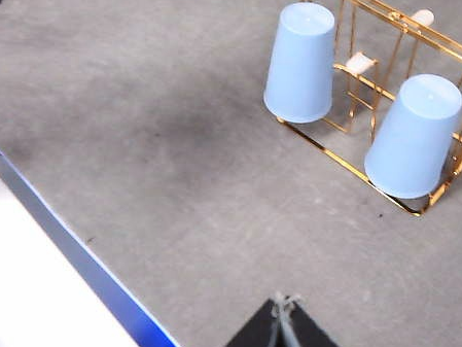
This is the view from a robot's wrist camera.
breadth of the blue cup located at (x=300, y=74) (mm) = 65
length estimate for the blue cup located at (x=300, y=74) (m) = 0.12
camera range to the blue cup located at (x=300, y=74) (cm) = 48
